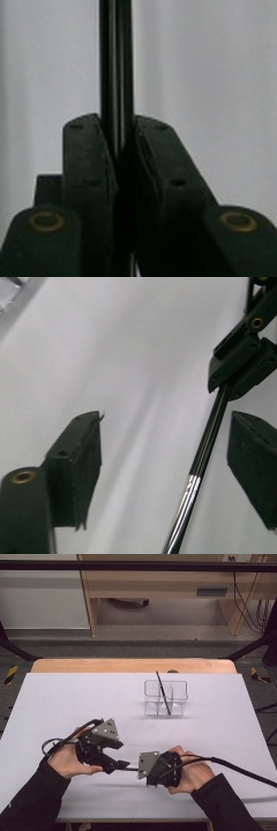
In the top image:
distance from camera to the spot at <237, 114> = 8 inches
the thin black glossy rod near <114, 4> distance to camera = 3 inches
depth reading for the spot at <176, 156> = 3 inches
lens-to-spot at <108, 21> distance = 3 inches
